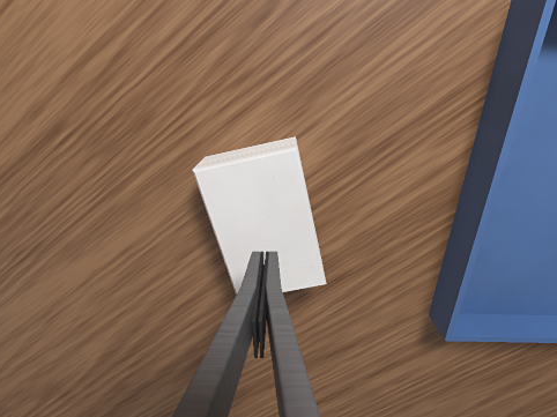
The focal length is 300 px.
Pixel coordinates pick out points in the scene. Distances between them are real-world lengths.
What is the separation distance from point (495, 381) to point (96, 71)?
0.384 m

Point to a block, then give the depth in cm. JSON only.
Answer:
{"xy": [262, 211], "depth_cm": 17.0}

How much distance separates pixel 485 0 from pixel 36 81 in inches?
9.87

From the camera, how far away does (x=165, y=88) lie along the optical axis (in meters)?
0.173

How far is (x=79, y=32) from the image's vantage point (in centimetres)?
16.2

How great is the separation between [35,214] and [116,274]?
65 mm

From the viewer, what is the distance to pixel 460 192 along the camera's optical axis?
195 mm

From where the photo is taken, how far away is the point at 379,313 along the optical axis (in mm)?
237

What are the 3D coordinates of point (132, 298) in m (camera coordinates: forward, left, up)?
(0.236, 0.110, -0.067)

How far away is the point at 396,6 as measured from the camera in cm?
15.2

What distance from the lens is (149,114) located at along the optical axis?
0.588 ft

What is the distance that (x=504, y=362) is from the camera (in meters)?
0.257

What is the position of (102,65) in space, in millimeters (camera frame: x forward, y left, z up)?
(169, 98, 81)

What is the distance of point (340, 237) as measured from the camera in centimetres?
21.0
